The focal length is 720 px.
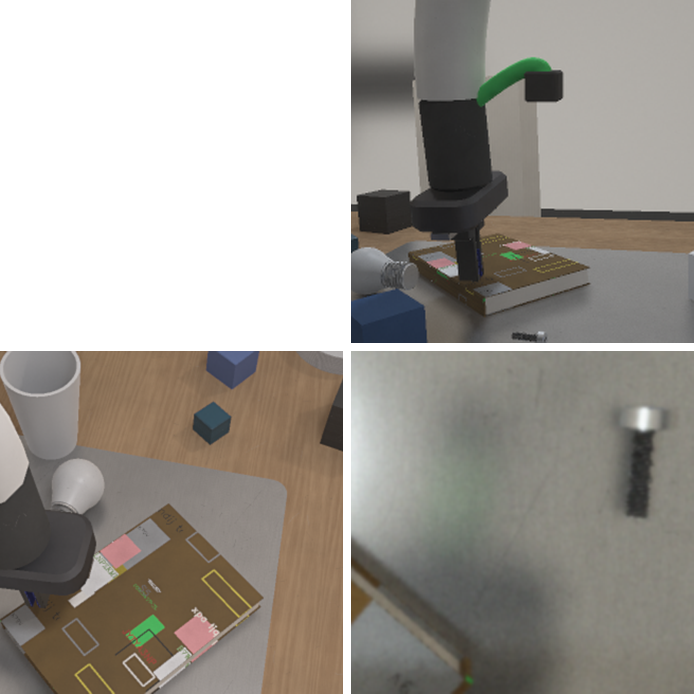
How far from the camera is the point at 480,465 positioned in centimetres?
17.9

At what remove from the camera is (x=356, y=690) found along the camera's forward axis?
166 millimetres

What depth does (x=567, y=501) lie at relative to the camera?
18.2cm

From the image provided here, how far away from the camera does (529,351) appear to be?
0.580 ft

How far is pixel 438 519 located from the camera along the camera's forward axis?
180 millimetres
